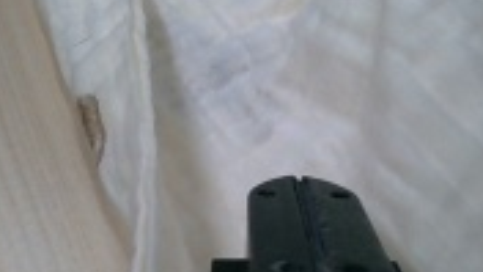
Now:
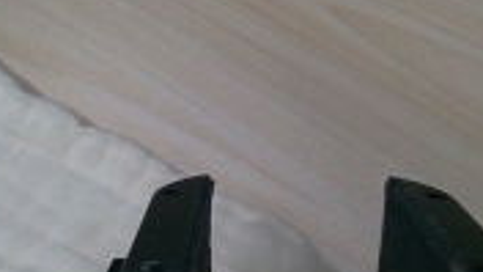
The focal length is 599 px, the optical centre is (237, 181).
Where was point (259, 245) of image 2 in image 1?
out of view
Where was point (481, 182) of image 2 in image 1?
out of view
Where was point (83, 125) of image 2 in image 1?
out of view
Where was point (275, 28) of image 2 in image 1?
out of view
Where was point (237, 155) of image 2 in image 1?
out of view
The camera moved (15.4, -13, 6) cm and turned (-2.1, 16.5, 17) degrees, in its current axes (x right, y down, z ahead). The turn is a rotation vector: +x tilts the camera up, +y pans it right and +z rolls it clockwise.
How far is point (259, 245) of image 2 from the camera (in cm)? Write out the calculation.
Match in image 1: out of view, so can't triangulate
Depth by eye ~ 14.0 cm
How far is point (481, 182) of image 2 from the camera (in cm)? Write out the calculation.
Match in image 1: out of view, so can't triangulate
Depth by eye ~ 14.6 cm
